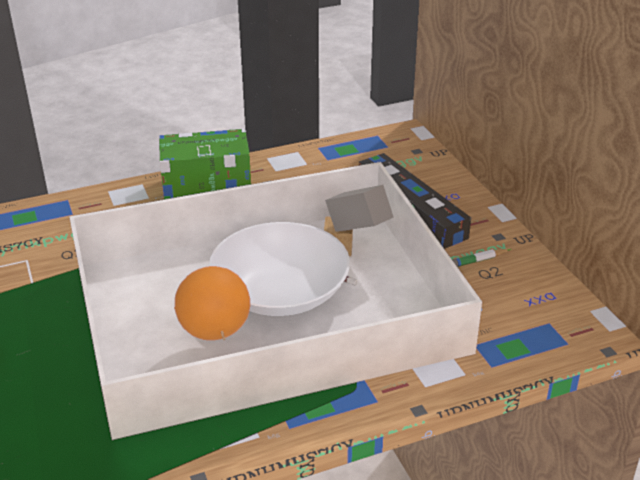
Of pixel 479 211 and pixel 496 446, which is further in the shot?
pixel 496 446

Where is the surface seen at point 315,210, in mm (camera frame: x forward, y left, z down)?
(1226, 6, -39)

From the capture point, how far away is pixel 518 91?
117.3 centimetres

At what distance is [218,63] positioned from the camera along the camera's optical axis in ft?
11.289

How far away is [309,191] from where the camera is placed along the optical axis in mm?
1205

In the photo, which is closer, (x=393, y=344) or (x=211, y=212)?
(x=393, y=344)

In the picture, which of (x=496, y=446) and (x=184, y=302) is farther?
(x=496, y=446)

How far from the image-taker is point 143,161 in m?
2.879

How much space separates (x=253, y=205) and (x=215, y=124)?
75.75 inches

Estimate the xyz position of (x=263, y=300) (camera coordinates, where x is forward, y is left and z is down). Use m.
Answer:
(1.098, 0.067, 0.071)

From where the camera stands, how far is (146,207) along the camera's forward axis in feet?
3.747

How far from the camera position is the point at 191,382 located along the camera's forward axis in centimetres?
92.4

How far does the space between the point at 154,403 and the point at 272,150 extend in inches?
22.21

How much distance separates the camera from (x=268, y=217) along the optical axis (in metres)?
1.208

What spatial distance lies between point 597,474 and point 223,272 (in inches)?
22.65

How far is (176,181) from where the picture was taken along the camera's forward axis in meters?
1.253

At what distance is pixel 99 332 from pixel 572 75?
612 mm
